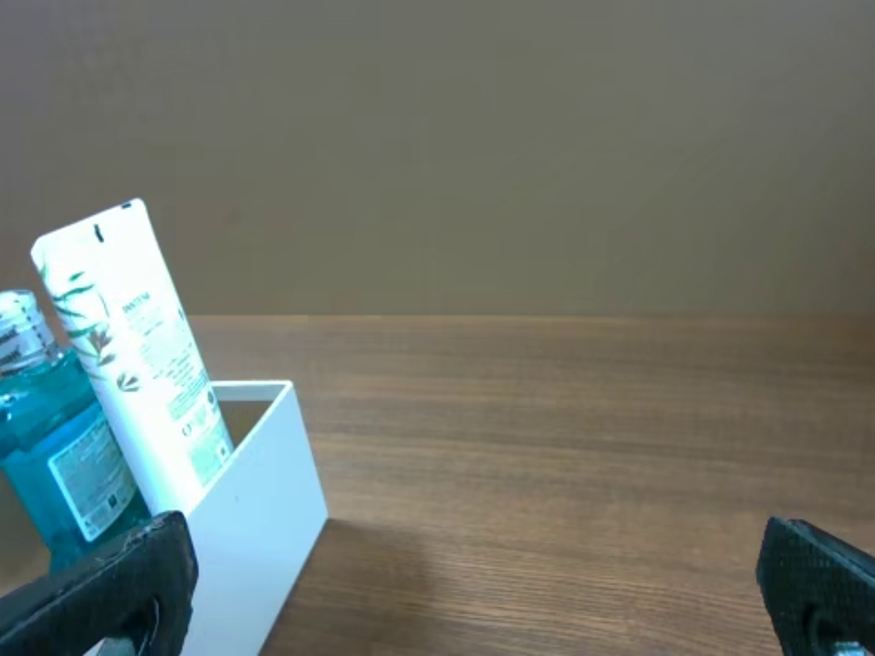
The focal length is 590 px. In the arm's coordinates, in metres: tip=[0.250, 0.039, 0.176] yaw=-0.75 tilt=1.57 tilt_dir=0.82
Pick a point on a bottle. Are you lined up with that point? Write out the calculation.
Bottle: pixel (37, 427)
Going straight down, the gripper lands: below the picture
Offset right in the picture ≈ -0.229 m
Offset up in the picture ≈ 0.165 m
Picture right, in the arm's axes = (cos(yaw), sin(yaw)) = (cos(-0.75), sin(-0.75)) = (0.732, -0.682)
Picture up, in the arm's axes = (-sin(yaw), cos(yaw)) = (0.682, 0.732)
Move = offset right × picture right + offset up × picture up = -0.229 × (0.732, -0.682) + 0.165 × (0.682, 0.732) = (-0.055, 0.277) m
Goal = tip + move = (0.250, 0.039) + (-0.055, 0.277) = (0.195, 0.316) m
Length of the move = √((-0.055)² + 0.277²) = 0.282 m
Lined up (within 0.02 m)? 0.282 ≥ 0.02, so no
